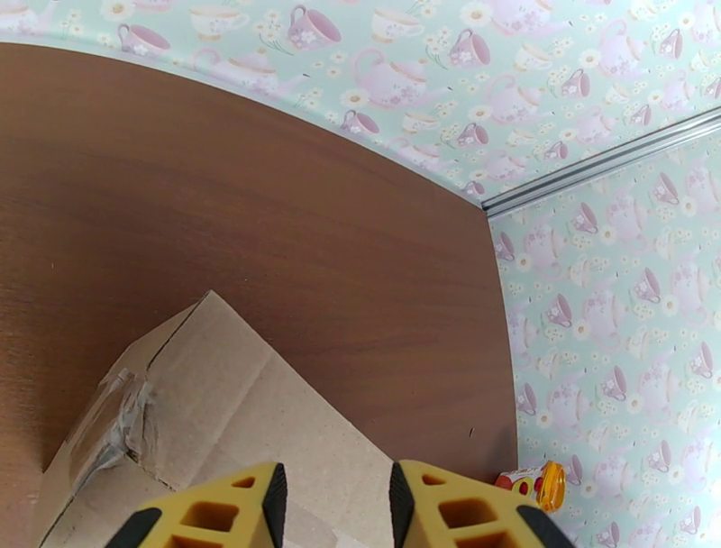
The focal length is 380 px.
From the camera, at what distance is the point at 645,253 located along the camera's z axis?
525mm

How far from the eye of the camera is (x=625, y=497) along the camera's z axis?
18.21 inches

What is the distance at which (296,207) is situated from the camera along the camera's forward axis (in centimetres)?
39.0

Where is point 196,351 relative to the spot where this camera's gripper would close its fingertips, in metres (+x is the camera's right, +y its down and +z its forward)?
(-0.051, -0.026, 0.031)

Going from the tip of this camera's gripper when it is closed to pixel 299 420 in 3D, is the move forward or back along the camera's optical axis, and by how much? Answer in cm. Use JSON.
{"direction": "forward", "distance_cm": 5.1}

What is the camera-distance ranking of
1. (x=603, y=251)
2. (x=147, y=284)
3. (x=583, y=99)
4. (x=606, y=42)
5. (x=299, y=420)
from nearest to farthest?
1. (x=299, y=420)
2. (x=147, y=284)
3. (x=606, y=42)
4. (x=583, y=99)
5. (x=603, y=251)

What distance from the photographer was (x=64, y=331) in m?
0.213

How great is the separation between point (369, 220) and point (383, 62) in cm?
19.9

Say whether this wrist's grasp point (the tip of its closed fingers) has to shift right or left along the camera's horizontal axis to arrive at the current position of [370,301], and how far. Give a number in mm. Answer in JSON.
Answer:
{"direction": "right", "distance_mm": 31}

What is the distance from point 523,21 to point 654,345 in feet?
1.899

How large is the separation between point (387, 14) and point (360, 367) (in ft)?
1.243

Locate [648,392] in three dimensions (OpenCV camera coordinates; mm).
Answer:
(562, 198, 487)

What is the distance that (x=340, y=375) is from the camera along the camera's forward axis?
1.223ft

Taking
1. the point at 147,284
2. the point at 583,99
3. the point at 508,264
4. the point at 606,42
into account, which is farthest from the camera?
the point at 508,264

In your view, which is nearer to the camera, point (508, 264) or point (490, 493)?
point (490, 493)

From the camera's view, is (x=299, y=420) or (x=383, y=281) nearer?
(x=299, y=420)

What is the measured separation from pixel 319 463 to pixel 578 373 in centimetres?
66.7

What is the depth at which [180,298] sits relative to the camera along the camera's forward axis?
0.284 metres

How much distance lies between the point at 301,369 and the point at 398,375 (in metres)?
0.137

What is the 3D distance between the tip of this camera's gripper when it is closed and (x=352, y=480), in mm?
69

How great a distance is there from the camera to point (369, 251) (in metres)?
0.449

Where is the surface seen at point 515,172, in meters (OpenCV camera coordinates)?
(0.340, -0.217, 0.663)

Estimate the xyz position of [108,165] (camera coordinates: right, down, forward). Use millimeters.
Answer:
(-194, -99, 260)

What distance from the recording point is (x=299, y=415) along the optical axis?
5.57 inches

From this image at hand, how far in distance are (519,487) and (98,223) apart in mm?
638

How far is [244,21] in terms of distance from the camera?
31.0 cm
